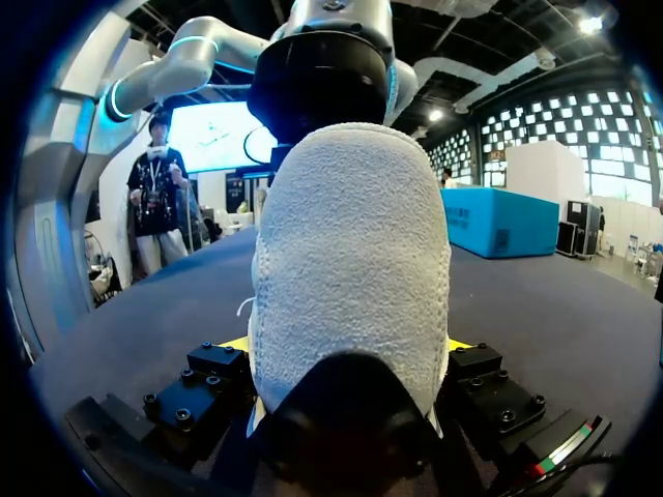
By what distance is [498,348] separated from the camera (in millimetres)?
130

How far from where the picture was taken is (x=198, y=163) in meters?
1.444

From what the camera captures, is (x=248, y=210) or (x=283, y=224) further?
(x=248, y=210)

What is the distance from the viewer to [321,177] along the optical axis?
6.1 cm

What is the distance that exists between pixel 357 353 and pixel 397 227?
3.5 cm

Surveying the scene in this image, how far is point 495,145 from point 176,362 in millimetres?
6937

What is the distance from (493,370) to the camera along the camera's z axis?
0.064 m

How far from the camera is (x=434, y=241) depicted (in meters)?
0.062

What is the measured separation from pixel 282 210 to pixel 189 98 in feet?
16.696

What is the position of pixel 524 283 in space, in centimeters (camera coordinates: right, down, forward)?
(26.8, 4.3, 24.4)

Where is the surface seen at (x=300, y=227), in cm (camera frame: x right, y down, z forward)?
(-1.3, -0.8, 6.0)

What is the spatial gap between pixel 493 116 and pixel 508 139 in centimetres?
92.7

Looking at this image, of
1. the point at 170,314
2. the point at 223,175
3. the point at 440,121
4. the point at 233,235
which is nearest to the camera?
the point at 170,314

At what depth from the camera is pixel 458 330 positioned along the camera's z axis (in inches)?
6.42

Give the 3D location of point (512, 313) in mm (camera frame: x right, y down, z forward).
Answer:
(176, 62, 175)

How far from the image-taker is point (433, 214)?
0.063 meters

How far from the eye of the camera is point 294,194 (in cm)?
6.1

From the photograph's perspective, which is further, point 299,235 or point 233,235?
point 233,235

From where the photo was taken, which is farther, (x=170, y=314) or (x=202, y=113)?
(x=202, y=113)

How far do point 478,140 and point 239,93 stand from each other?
21.461 ft

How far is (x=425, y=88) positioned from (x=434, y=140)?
194.8 centimetres

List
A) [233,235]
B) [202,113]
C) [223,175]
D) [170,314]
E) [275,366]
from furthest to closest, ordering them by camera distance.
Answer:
[223,175]
[202,113]
[233,235]
[170,314]
[275,366]

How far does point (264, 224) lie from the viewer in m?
0.064
